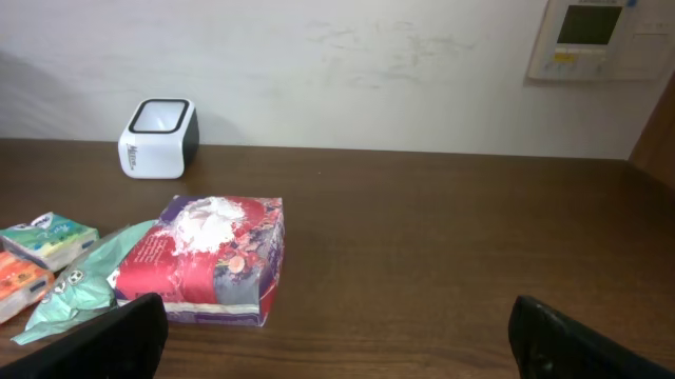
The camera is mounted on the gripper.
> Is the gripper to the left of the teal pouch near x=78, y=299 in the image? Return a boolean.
false
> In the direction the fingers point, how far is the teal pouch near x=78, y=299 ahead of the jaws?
about 0.131 metres
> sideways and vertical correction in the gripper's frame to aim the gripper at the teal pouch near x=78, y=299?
0.200 metres left / 0.117 metres down
